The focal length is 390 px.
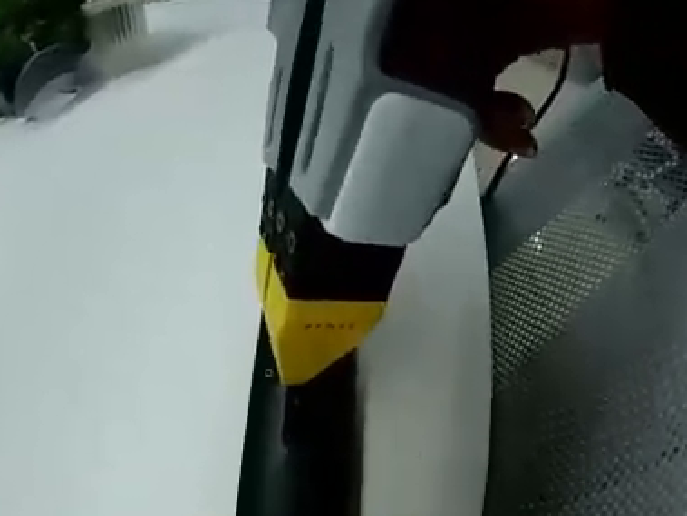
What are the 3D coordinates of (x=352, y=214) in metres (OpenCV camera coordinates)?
(0.002, -0.008, 0.069)

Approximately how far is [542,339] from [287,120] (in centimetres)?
13.3

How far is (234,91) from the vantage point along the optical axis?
1.141ft

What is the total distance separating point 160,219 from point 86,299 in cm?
6.6

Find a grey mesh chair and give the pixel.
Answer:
(673, 422)

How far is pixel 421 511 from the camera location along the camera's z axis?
116mm

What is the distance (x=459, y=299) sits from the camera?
18.6 cm

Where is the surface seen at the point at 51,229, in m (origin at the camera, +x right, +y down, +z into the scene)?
(-0.192, -0.031, 0.204)

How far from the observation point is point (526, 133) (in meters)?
0.104

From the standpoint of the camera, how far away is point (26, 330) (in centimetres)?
15.0

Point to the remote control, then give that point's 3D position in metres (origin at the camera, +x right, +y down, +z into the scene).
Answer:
[292, 482], at (-0.015, 0.071, 0.107)

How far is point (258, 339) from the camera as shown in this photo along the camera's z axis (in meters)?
0.147

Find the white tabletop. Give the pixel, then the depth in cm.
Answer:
(20, 346), 14.3 cm

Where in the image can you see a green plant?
(20, 15)

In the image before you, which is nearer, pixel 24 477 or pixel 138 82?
pixel 24 477

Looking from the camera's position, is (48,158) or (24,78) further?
(24,78)

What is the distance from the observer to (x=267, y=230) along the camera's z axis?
4.55 inches

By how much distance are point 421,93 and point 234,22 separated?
739 mm

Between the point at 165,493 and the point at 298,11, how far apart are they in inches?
6.42

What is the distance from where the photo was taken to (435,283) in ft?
0.628

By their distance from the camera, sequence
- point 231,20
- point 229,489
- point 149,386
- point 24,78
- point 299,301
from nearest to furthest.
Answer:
1. point 299,301
2. point 229,489
3. point 149,386
4. point 24,78
5. point 231,20
